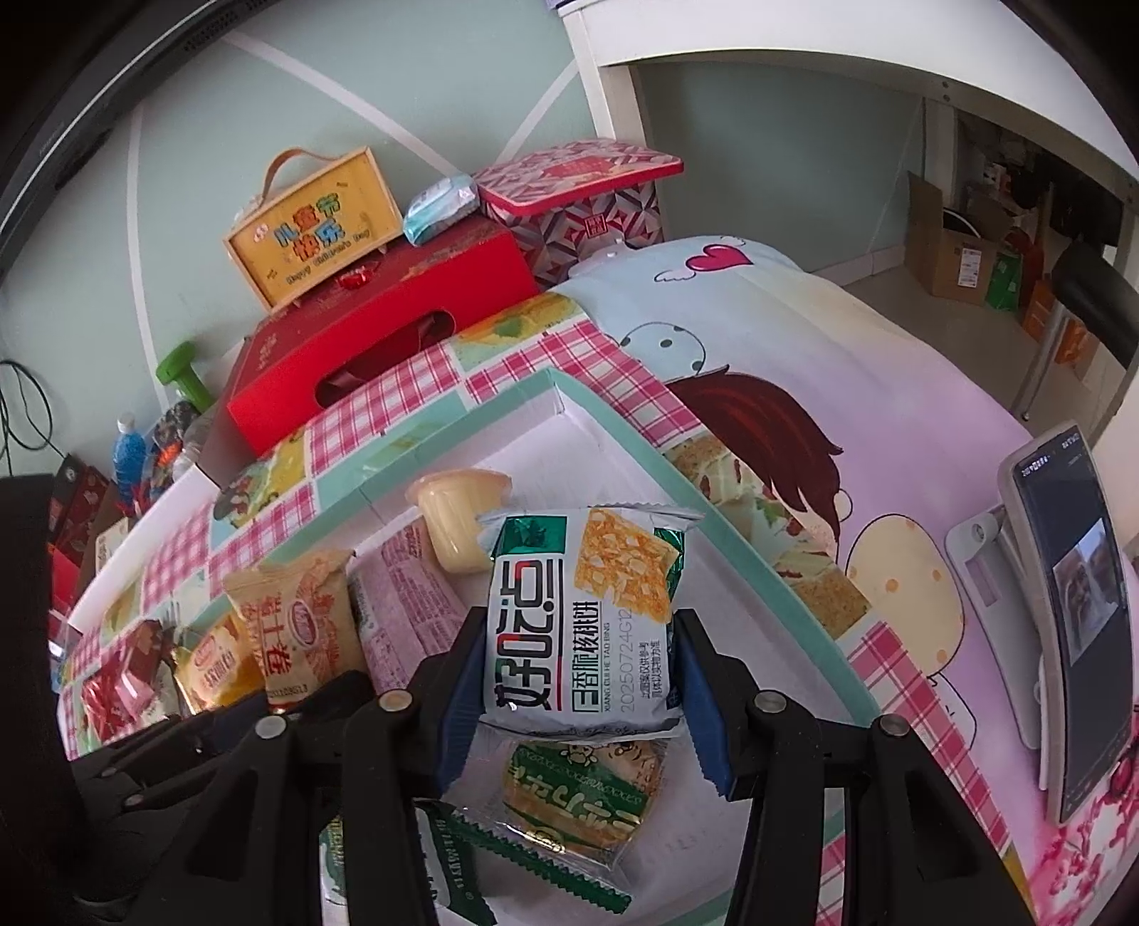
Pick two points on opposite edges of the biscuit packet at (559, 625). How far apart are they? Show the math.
Actual size: about 4.6 cm
Edge pixels: (488, 627), (670, 623)
Size in the image = sqrt((670 - 488)^2 + (627 - 623)^2) = 182 px
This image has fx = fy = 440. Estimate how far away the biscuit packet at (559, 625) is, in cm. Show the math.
Depth = focal length * actual size / size in the image = 440 * 4.6 / 182 = 11.1 cm
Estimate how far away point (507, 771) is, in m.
0.12
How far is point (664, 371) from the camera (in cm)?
23.0
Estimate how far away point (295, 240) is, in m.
0.37
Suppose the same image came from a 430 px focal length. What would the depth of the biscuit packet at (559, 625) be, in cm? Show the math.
Depth = focal length * actual size / size in the image = 430 * 4.6 / 182 = 10.9 cm
